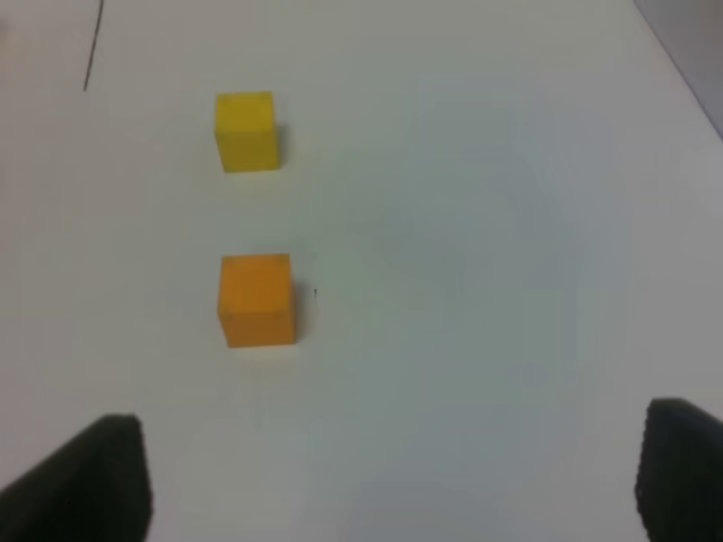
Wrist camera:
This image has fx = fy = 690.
The yellow block @ 246,143 is approximately four centimetres in width.
A grasp on the orange cube requires a jaw opening of about four centimetres.
A string stretched from the orange cube @ 257,285 to the yellow block @ 246,143 would measure fourteen centimetres.
